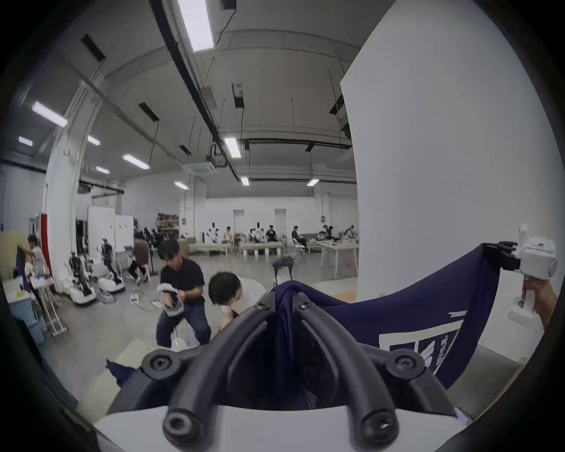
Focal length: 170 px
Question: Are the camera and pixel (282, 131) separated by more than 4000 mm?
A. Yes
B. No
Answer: A. Yes

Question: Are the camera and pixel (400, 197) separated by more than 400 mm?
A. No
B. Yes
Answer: B. Yes

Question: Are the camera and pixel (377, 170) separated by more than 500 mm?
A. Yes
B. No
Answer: A. Yes

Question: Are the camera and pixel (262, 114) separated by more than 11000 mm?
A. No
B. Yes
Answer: A. No

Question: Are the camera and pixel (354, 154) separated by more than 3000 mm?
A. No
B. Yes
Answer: A. No

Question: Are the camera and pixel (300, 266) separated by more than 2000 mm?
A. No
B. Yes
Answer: B. Yes

